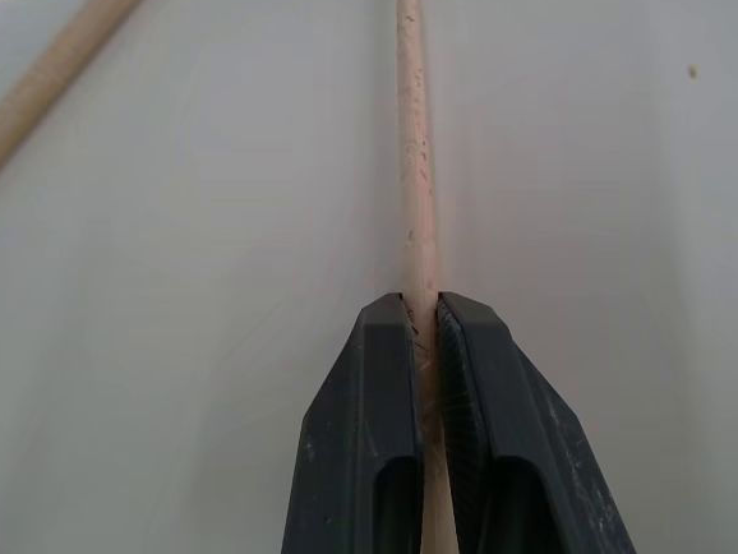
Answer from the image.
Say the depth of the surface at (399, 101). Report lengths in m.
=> Close to 0.124 metres.
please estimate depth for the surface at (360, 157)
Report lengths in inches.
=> 4.7 inches.
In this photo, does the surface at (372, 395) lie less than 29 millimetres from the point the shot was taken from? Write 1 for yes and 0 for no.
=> 0
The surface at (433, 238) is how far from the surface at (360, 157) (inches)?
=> The distance is about 1.1 inches.
